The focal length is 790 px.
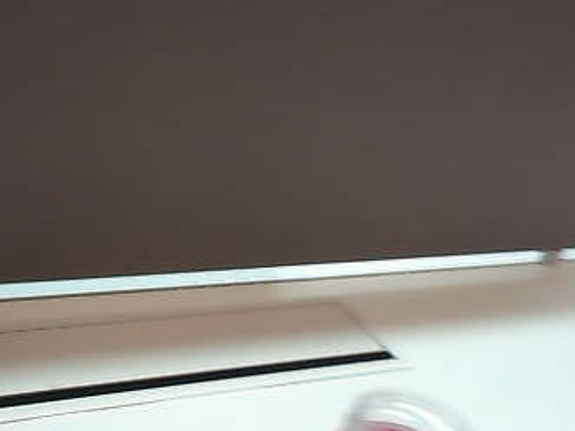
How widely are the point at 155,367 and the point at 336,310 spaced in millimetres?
208

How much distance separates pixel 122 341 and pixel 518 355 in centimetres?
35.5

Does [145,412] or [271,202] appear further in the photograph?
[271,202]

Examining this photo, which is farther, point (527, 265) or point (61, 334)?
point (527, 265)

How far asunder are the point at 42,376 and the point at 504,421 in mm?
350

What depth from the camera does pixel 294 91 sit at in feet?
2.119

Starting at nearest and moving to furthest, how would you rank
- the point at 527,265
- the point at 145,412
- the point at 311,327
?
1. the point at 145,412
2. the point at 311,327
3. the point at 527,265

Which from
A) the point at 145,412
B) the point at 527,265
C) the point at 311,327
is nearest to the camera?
the point at 145,412

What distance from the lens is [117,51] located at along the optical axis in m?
0.558

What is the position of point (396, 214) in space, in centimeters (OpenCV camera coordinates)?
(10.4, 0.0, 77.4)

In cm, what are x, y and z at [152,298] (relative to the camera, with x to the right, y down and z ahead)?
(-11.8, 7.2, 67.7)

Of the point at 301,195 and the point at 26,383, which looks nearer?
the point at 26,383

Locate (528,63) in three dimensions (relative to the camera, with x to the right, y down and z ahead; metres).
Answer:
(0.212, -0.133, 0.752)

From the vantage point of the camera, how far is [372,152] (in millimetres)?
718

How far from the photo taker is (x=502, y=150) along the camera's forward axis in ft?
2.604

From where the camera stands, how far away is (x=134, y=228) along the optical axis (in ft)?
2.098

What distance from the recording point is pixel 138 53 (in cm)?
56.5

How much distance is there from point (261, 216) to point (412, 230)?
0.576 ft

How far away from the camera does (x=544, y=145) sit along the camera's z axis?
0.819m

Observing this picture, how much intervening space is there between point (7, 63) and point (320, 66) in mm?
245

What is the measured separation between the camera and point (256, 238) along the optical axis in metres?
0.707

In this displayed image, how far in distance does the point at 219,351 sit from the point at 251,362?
27 millimetres

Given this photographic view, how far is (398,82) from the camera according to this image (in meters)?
0.692
